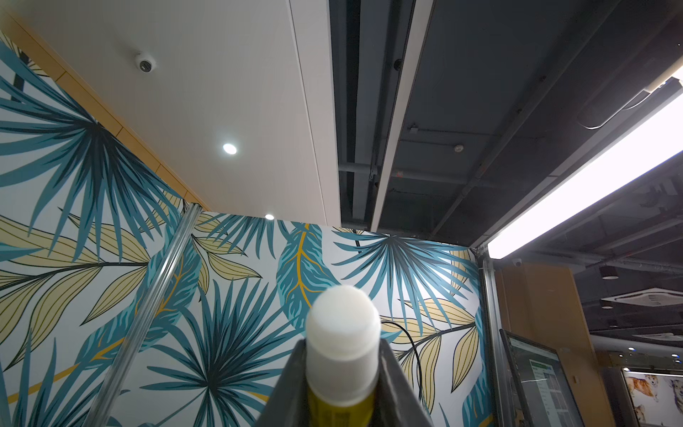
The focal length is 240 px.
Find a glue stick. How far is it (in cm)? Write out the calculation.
Location: (342, 321)
Edges: (306, 356), (378, 356)
Size in the image = 378 - 306 = 72 px
Real size ≈ 2.1 cm
Depth = focal length · real size / size in the image = 240 · 2.1 / 72 = 7.0 cm
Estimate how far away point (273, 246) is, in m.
0.82
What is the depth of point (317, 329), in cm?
6.7
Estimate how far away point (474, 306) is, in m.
0.73
